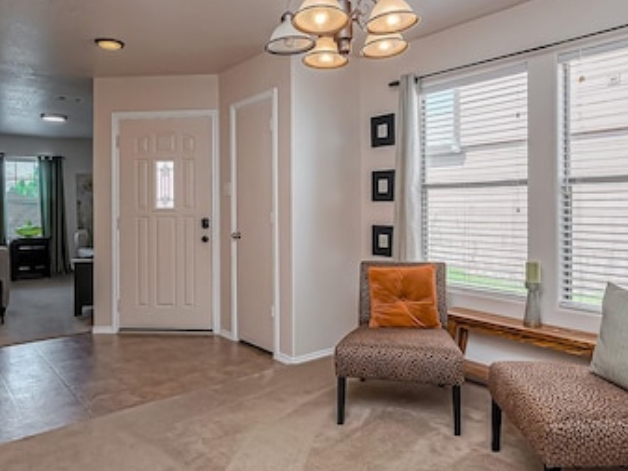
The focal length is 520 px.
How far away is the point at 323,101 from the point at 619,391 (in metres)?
2.76

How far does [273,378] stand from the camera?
361 centimetres

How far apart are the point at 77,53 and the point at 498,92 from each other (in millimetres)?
3135

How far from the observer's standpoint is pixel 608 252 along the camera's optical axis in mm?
2855

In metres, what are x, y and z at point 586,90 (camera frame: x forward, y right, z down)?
(2.90, 1.54, -0.82)

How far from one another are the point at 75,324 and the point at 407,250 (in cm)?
349

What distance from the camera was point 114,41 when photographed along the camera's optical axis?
12.2ft

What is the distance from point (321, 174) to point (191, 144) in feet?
4.68

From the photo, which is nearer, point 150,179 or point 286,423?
point 286,423

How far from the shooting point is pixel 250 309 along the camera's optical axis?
14.6 ft

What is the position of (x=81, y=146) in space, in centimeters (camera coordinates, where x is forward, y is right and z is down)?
(949, -422, -164)

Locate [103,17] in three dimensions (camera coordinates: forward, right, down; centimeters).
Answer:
(325, -133, -138)

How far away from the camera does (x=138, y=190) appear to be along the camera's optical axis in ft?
15.9

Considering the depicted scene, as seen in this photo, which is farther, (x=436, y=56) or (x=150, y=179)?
(x=150, y=179)

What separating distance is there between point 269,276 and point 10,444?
6.66 feet

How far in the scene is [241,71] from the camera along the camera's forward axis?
171 inches

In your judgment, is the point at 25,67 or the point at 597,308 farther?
the point at 25,67

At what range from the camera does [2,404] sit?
10.4 ft

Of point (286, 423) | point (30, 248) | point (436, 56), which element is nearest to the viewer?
point (286, 423)

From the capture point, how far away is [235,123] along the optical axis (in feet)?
14.8

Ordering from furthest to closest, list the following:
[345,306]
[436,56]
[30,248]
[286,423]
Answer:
[30,248], [345,306], [436,56], [286,423]

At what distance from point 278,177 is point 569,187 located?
6.62ft

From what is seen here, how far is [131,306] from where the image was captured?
16.1 ft
